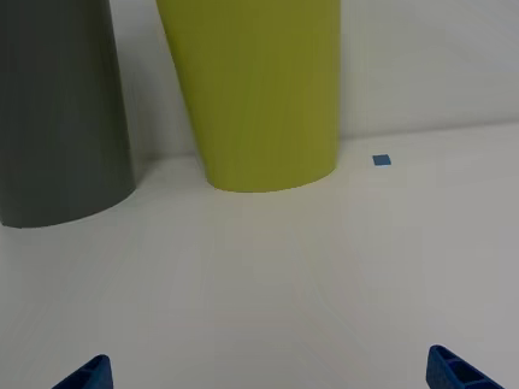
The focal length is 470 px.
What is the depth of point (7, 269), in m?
0.41
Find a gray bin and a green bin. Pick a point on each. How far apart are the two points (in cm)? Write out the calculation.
Gray bin: at (49, 100), depth: about 44.4 cm
Green bin: at (254, 70), depth: about 44.4 cm
Offset in the image plane: about 19.6 cm
Depth offset = 44.4 - 44.4 = 0.0 cm
Total distance = sqrt(offset in the image plane^2 + depth offset^2) = sqrt(19.6^2 + 0.0^2) = 19.6 cm
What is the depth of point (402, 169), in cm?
51.6
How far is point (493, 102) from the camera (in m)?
0.62
